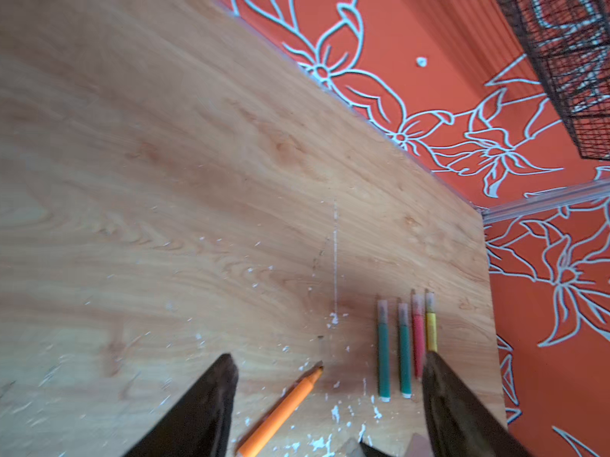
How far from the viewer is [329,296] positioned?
1.223ft

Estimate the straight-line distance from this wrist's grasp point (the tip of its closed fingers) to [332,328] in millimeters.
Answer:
282

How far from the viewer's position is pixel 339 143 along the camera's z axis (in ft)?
1.486

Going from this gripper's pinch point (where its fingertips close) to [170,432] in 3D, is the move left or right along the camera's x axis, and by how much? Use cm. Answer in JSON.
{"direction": "left", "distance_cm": 3.8}

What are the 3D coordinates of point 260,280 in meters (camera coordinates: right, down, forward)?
(-0.053, 0.058, 0.321)

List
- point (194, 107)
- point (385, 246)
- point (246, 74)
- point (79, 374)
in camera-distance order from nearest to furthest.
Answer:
1. point (79, 374)
2. point (194, 107)
3. point (246, 74)
4. point (385, 246)

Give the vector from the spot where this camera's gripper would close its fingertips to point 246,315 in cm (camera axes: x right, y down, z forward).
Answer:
(-7.2, 4.4, 20.7)

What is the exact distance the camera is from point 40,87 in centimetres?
24.6

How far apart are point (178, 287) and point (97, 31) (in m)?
0.264

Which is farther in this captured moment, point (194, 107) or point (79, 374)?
point (194, 107)

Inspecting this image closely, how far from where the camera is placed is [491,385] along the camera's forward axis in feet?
1.864

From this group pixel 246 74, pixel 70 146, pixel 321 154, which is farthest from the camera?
pixel 321 154

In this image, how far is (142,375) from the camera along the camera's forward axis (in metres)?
0.244

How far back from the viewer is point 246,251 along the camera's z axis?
319mm

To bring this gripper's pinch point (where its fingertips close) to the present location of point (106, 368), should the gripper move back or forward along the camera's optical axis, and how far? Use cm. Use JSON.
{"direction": "forward", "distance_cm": 13.7}

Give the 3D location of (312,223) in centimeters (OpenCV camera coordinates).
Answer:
(1.3, -0.8, 38.3)

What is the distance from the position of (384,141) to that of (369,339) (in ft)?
1.217

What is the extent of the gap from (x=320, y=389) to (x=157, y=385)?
187 mm

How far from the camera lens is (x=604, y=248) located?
56.4cm

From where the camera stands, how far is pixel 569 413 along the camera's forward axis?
548 mm

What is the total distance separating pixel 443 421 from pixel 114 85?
0.367m

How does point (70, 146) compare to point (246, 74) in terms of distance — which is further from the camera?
point (246, 74)

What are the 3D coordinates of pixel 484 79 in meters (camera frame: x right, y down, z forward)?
(0.320, -0.248, 0.422)

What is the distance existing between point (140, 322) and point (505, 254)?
0.909m

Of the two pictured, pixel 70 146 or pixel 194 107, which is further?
pixel 194 107

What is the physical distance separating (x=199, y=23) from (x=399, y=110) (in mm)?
377

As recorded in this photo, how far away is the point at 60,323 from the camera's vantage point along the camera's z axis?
22.4 centimetres
